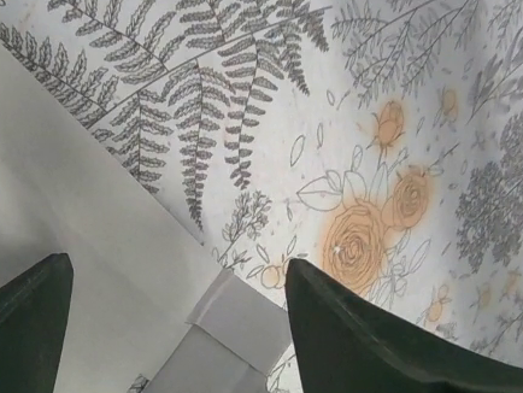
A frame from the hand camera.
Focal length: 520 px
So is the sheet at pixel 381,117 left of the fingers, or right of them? Right.
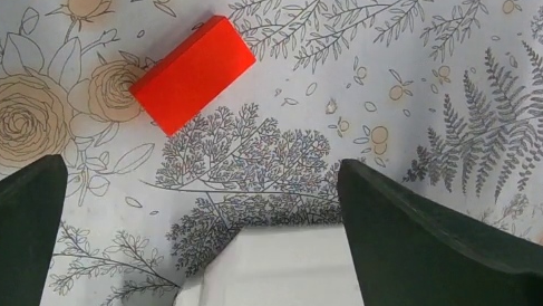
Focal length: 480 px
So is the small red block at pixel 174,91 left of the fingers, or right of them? Left.
